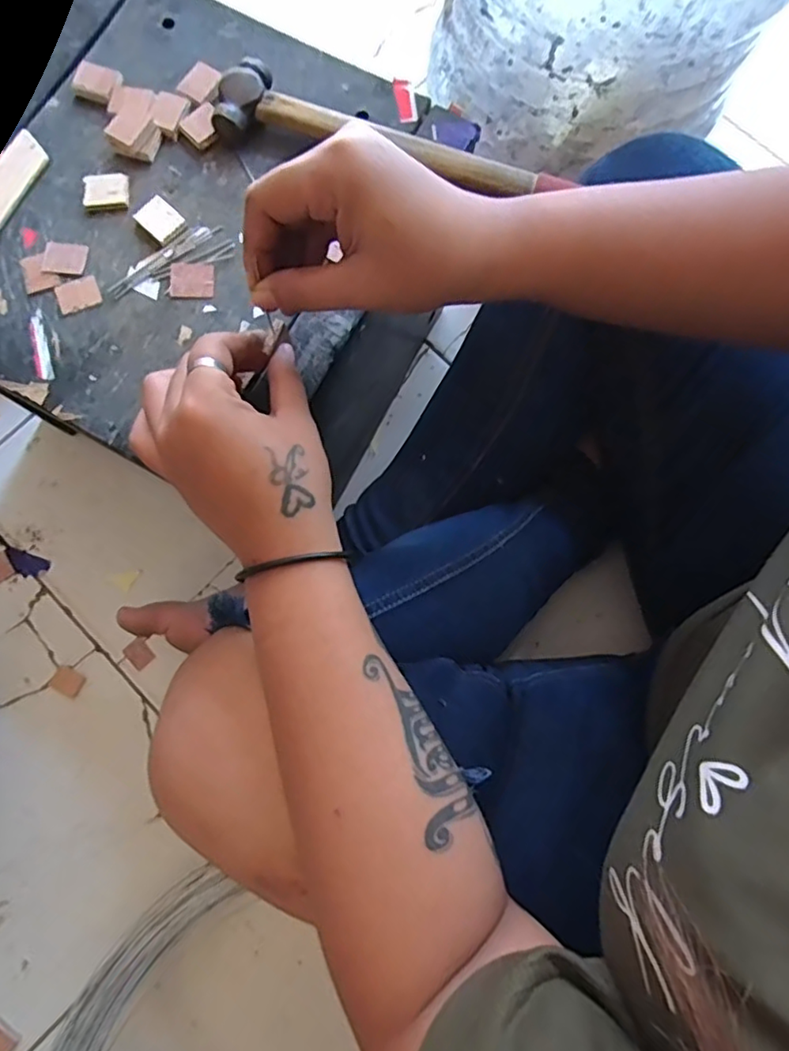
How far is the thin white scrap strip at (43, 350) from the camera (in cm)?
31.9
